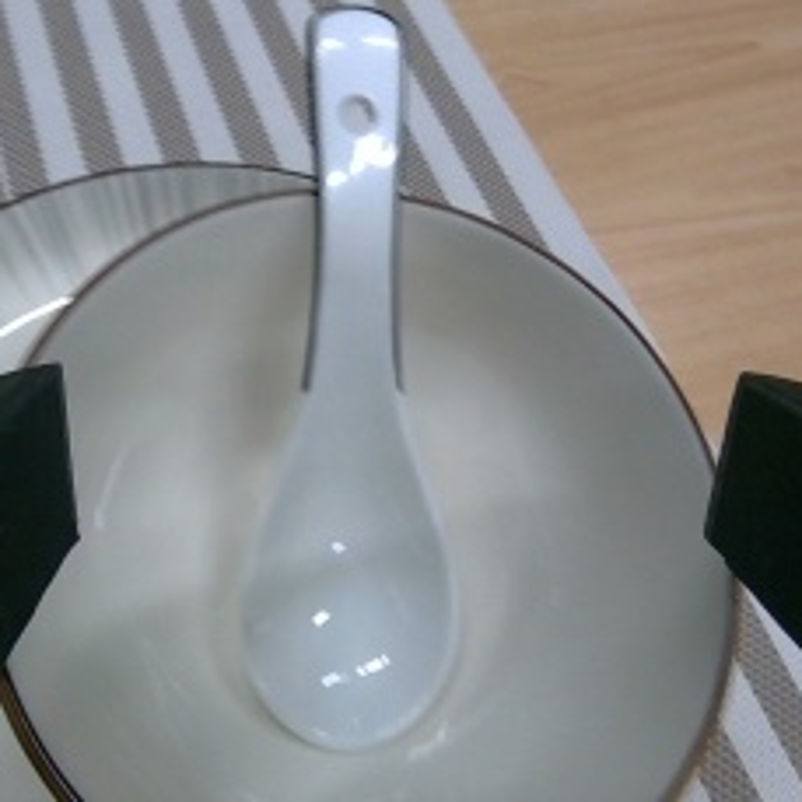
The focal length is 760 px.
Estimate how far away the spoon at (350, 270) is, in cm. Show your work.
Real size ≈ 13.4 cm
Edge pixels: (350, 12), (350, 747)
Size in the image = 747 - 12 = 735 px
Distance = focal length * real size / size in the image = 760 * 13.4 / 735 = 13.9 cm
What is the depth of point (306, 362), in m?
0.144
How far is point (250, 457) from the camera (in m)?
0.154
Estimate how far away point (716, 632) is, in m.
0.114
